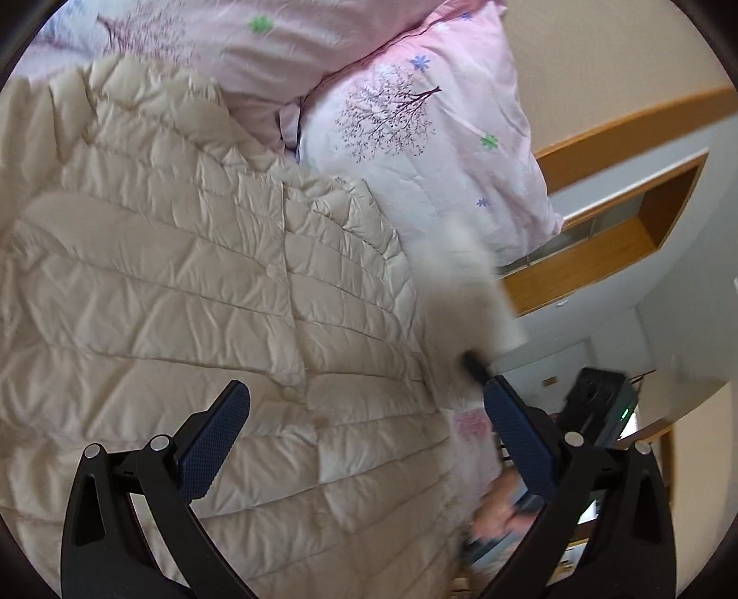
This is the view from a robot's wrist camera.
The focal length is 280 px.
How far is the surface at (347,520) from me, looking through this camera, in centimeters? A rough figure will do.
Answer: 16 centimeters
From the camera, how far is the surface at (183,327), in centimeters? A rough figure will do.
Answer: 13 centimeters
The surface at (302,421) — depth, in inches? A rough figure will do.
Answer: 7 inches
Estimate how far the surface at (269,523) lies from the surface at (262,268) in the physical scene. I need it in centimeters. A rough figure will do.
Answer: 17 centimeters
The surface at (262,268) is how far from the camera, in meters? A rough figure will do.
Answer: 0.20 meters
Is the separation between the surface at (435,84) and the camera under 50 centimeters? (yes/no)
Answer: Yes
